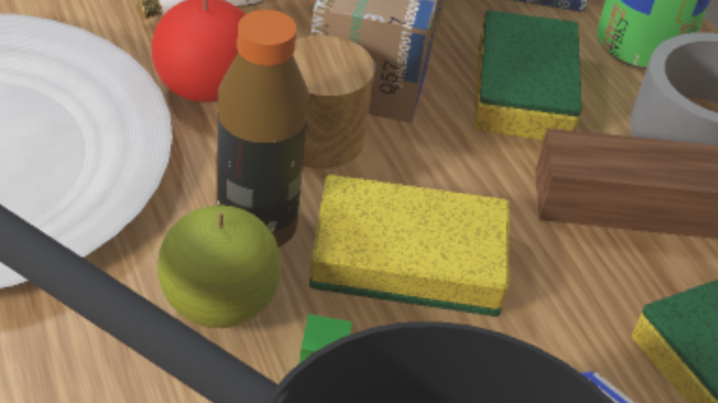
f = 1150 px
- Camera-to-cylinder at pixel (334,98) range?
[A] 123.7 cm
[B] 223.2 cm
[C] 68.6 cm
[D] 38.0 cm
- C
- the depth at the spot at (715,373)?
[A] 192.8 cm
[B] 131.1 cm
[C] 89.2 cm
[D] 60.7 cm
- D
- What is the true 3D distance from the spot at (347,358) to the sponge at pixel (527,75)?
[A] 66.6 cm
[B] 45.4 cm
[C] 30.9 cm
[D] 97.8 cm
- C
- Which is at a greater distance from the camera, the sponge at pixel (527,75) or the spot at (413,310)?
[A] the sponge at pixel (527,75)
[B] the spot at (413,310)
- A
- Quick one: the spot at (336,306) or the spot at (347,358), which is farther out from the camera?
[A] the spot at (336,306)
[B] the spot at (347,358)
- A
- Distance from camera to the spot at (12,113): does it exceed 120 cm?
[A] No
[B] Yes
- A
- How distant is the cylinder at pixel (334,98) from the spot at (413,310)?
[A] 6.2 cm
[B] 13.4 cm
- B
